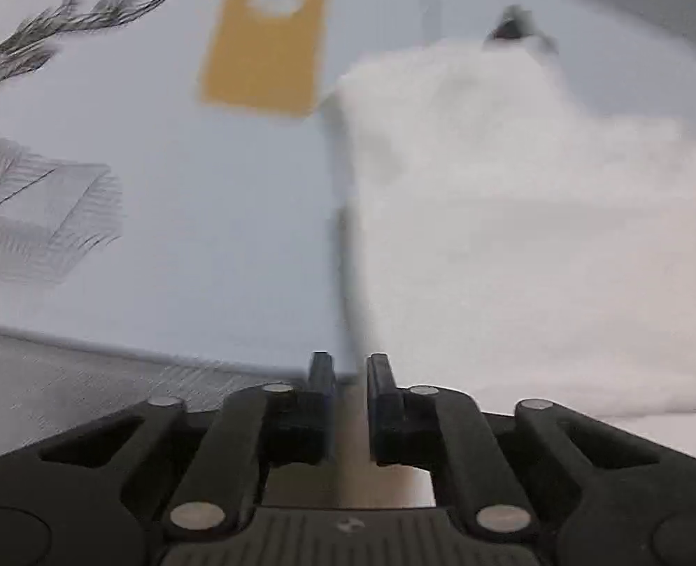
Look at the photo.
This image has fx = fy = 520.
pixel [484, 467] or pixel [89, 281] nearer to camera
=> That's pixel [484, 467].
Compute the depth of pixel [434, 43] in camera coordinates. Round it.
=> I'd say 28 centimeters.
depth of pixel [410, 100]
Round it.
=> Close to 25 centimeters.
Which one is more distant from the lens: pixel [265, 139] or pixel [146, 489]?
=> Pixel [265, 139] lies farther out.
What's the range from the camera to pixel [24, 441]? Round it.
=> 17 centimeters.
What's the spatial distance between pixel [484, 467] and pixel [24, 441]? Round it.
=> Approximately 18 centimeters.
